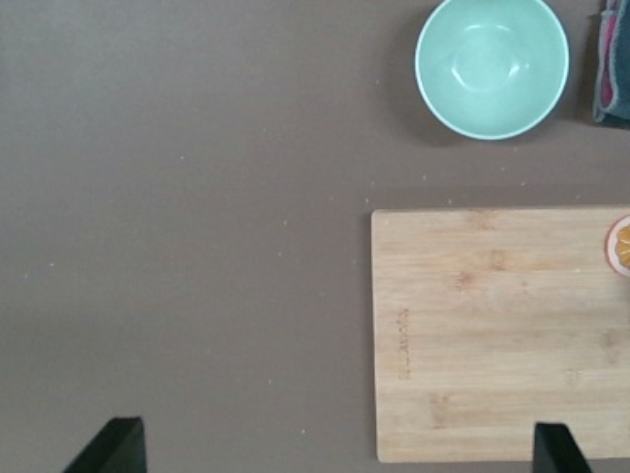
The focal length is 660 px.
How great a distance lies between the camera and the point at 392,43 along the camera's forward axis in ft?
1.81

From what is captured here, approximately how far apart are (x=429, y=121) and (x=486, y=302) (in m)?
0.17

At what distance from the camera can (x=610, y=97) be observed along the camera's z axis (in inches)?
19.88

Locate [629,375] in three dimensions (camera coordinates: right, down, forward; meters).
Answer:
(0.285, 0.126, 0.575)

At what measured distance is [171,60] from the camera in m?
0.58

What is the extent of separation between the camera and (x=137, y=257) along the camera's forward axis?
2.031 feet

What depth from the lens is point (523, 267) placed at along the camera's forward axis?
56.6 centimetres

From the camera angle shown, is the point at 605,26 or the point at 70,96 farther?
the point at 70,96

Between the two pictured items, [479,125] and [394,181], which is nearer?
[479,125]

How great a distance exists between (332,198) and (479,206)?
130 millimetres

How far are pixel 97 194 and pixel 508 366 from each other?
15.71 inches

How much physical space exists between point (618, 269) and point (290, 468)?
14.11 inches

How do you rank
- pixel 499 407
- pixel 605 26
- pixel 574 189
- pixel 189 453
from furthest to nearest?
pixel 189 453 → pixel 499 407 → pixel 574 189 → pixel 605 26

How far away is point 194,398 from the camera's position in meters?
0.64

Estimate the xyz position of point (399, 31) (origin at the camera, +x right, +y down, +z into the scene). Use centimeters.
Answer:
(7.2, -17.5, 54.8)

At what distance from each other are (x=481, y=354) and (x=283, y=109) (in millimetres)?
280

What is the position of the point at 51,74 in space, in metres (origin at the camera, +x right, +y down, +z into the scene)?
(-0.227, -0.142, 0.591)

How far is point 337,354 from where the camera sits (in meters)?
0.62

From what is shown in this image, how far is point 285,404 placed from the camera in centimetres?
63.4

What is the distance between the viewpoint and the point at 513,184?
1.850 feet

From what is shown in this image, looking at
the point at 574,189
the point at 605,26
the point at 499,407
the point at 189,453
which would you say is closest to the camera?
the point at 605,26

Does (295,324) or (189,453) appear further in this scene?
(189,453)

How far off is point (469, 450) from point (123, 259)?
36.2 centimetres
